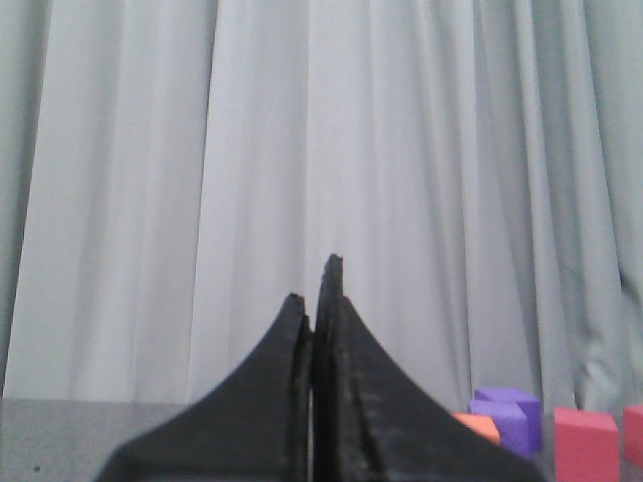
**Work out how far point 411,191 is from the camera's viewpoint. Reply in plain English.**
It's about 0.800m away.

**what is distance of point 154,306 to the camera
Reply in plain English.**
0.796m.

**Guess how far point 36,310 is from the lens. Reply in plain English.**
0.807m.

